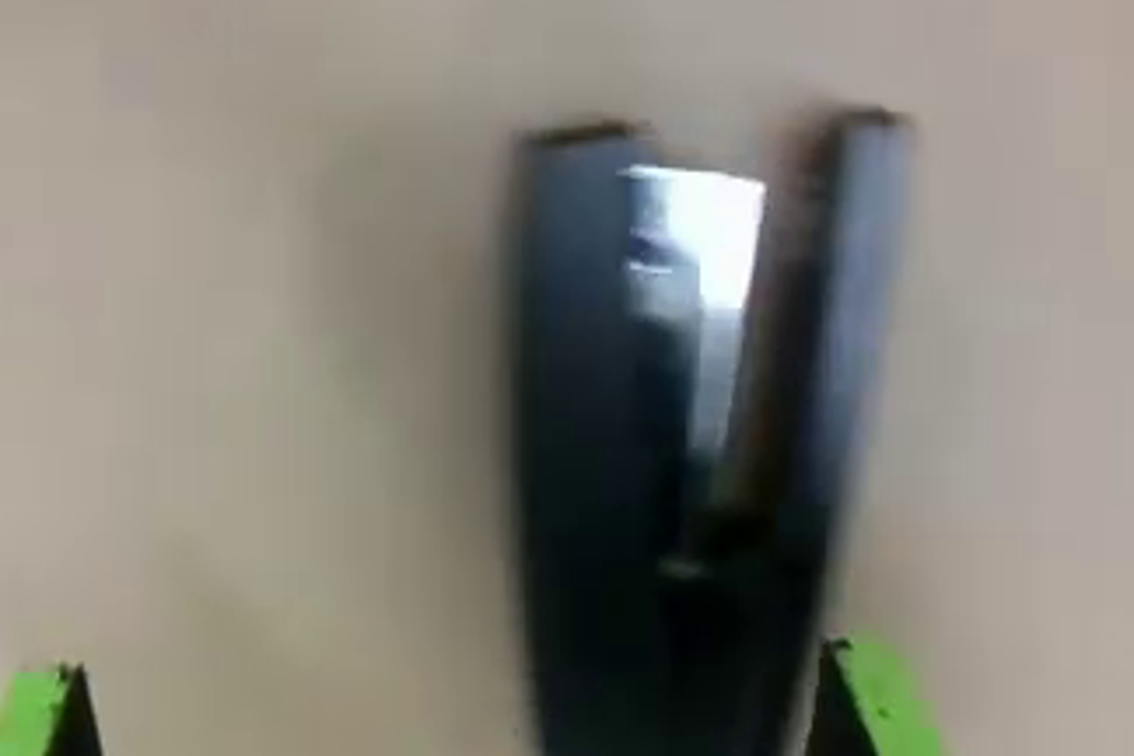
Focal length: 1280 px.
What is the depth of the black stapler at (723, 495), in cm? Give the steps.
True span ~ 4.7 cm
Opposite edges: (513, 475), (844, 508)
Span in pixels = sqrt((844 - 513)**2 + (508 - 475)**2) = 333 px
Depth = focal length * true span / span in pixels = 1280 * 4.7 / 333 = 18.1 cm
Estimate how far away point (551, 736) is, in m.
0.18
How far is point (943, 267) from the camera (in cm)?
19.1
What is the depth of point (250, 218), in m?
0.20
